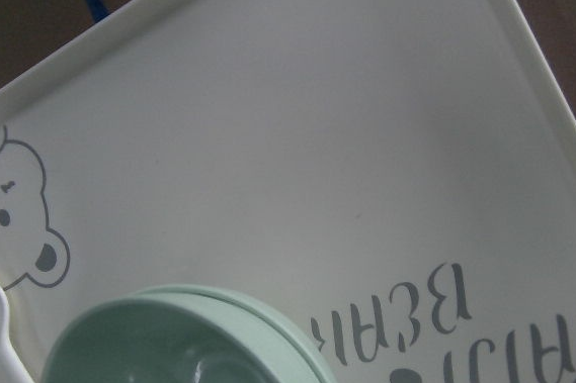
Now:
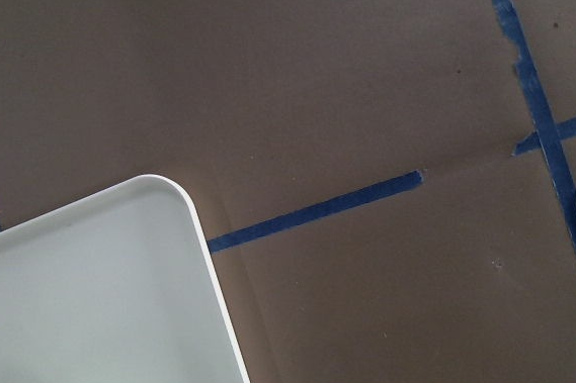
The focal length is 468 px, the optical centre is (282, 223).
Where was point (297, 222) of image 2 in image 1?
out of view
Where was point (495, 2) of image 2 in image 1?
out of view
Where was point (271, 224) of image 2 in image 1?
out of view
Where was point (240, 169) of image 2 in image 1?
out of view
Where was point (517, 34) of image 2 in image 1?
out of view
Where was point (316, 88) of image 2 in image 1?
out of view
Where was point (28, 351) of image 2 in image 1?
[172, 192]
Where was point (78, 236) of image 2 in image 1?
out of view
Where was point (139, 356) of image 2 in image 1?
[362, 158]
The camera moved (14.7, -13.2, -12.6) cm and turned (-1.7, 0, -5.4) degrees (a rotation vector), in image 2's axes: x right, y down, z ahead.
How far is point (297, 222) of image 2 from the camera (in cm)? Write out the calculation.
In image 1: out of view, so can't triangulate
Depth ≈ 31.0 cm
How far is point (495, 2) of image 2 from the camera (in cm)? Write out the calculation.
In image 1: out of view, so can't triangulate
Depth ≈ 27.0 cm
